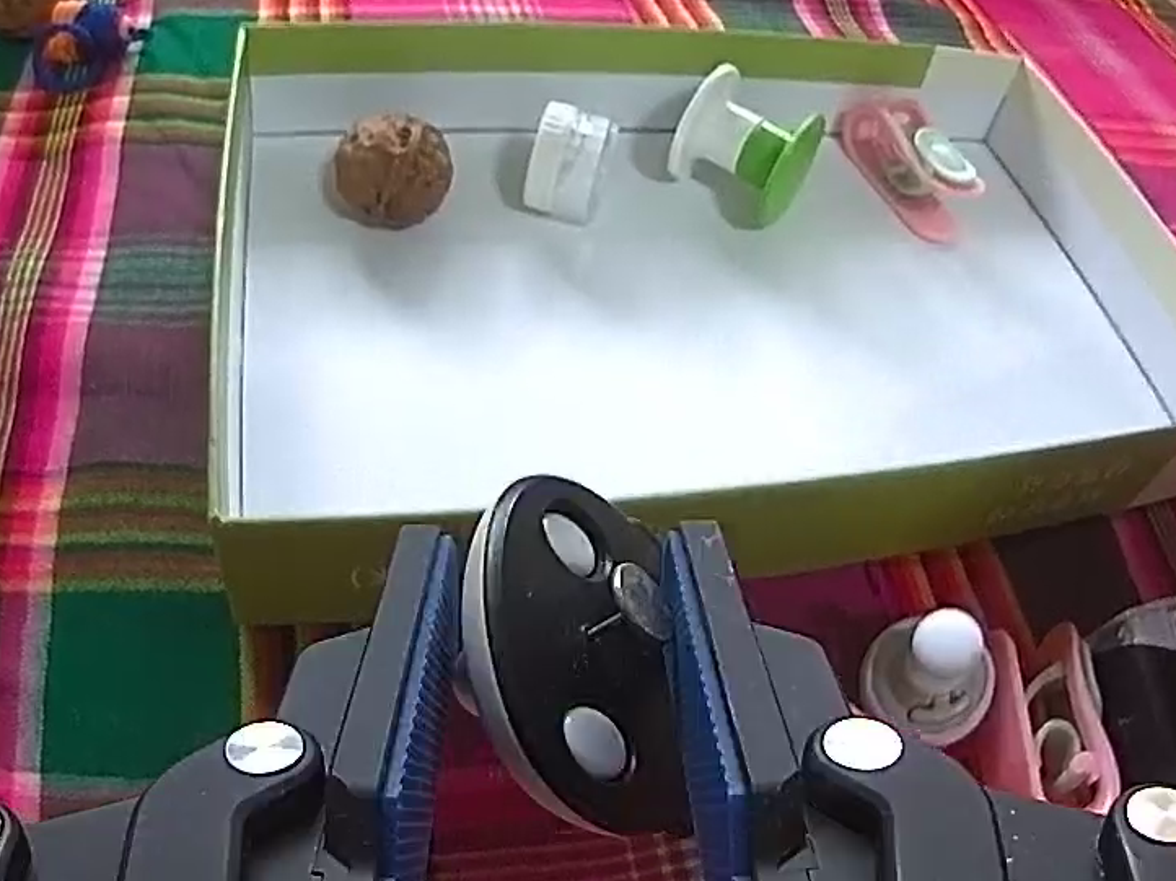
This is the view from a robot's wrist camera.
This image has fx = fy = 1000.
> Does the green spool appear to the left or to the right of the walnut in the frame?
right
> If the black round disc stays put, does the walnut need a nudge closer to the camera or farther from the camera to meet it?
closer
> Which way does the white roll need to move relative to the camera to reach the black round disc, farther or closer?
closer
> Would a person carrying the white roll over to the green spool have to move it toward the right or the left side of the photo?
right
